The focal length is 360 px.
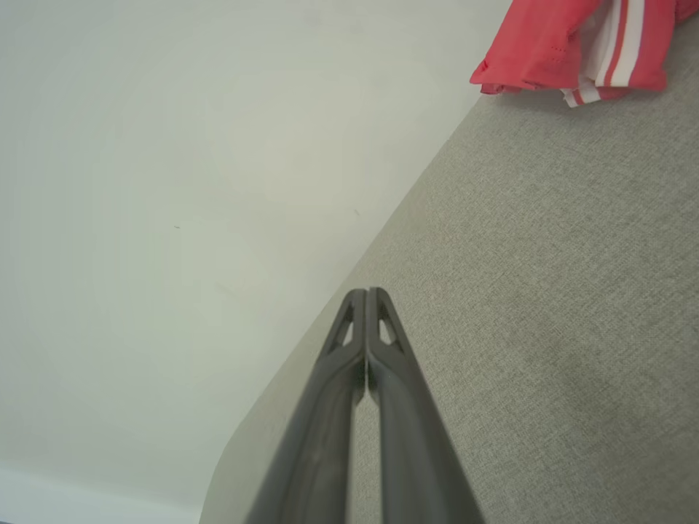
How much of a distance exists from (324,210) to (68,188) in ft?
1.359

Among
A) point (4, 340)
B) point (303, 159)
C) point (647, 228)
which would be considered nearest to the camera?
point (647, 228)

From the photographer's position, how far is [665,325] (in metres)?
0.130

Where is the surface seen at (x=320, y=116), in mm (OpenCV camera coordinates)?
(-43, -221, 564)

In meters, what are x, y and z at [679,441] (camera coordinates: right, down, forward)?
(0.117, 0.064, 0.109)

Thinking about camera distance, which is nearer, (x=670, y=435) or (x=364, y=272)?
(x=670, y=435)

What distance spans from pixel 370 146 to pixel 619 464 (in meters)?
0.536

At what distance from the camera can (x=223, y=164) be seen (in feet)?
1.955

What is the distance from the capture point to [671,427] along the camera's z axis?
0.371ft

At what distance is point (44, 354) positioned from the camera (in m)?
0.762

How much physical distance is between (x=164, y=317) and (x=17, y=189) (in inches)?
12.14

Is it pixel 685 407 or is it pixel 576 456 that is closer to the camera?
pixel 685 407

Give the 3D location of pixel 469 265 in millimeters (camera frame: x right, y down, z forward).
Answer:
(89, 2, 260)

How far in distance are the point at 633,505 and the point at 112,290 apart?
0.804 m

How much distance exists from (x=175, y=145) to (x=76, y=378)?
0.584 meters

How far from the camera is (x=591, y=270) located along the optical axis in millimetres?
169

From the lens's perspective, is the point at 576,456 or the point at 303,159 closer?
the point at 576,456

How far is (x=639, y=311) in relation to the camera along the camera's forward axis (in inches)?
5.54

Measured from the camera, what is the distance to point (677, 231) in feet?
0.470

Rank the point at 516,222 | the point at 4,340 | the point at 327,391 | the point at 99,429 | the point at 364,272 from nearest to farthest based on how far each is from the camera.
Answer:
the point at 327,391 → the point at 516,222 → the point at 364,272 → the point at 4,340 → the point at 99,429

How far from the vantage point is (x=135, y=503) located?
3.304ft

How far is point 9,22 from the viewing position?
50.8 cm

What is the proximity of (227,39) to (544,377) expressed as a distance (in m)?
0.574
